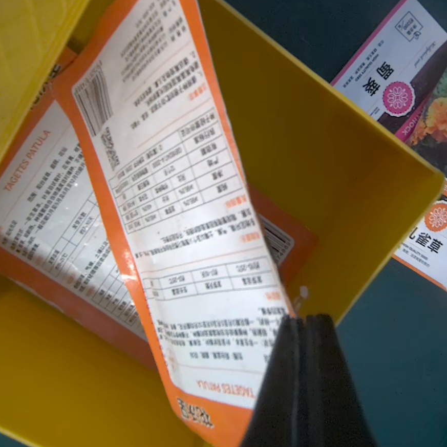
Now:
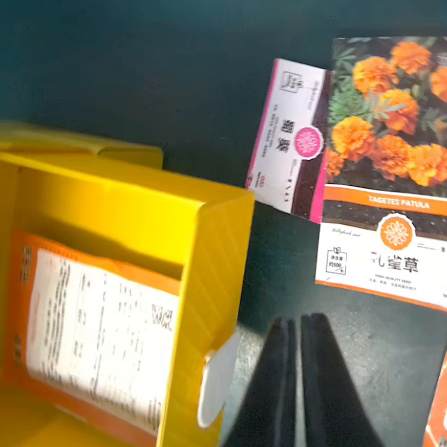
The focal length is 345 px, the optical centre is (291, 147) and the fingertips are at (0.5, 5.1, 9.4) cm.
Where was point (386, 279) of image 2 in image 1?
[409, 249]
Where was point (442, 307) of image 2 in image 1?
[442, 285]
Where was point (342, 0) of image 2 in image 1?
out of view
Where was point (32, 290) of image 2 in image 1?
[38, 121]
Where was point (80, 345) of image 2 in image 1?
[87, 218]
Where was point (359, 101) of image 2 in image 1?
out of view
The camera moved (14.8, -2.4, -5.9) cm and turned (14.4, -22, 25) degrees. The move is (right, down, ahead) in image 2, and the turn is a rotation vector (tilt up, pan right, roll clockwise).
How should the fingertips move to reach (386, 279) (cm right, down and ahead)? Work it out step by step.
Same point in image 1: (409, 249)
Lens distortion: small
Corrected for the turn = (409, 249) rotated by (-14.4, 22, -25) degrees = (688, 274)
Shift in x = 688 - 386 = 302 px
Pixels from centre = 688 - 291 = 397 px
Depth = (focal length × move right - pixels from centre × move ahead) / shift = (345 × 14.8 - 397 × (-5.9)) / 302 = (5106 - (-2342.3)) / 302 = 7448.3 / 302 = 24.7 cm
Right of the camera ≈ 6.9 cm
Down from the camera ≈ 8.8 cm
From the fingertips = (right, down, depth) - fingertips = (6.9, 8.8, 24.7) - (0.5, 5.1, 9.4) = (6.4, 3.7, 15.3) cm
Is that point where the fingertips would close? no
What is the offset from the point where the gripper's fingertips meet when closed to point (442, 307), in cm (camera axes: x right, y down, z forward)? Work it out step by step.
Same point in image 1: (442, 285)
Lens distortion: small
Corrected for the turn = (442, 285) rotated by (-14.4, 22, -25) degrees = (790, 312)
Shift in x = 790 - 442 = 348 px
Pixels from centre = 790 - 291 = 499 px
Depth = (focal length × move right - pixels from centre × move ahead) / shift = (345 × 14.8 - 499 × (-5.9)) / 348 = (5106 - (-2944.1)) / 348 = 8050.1 / 348 = 23.1 cm
Right of the camera ≈ 10.1 cm
Down from the camera ≈ 10.0 cm
From the fingertips = (right, down, depth) - fingertips = (10.1, 10.0, 23.1) - (0.5, 5.1, 9.4) = (9.6, 4.9, 13.7) cm
Is that point where the fingertips would close? no
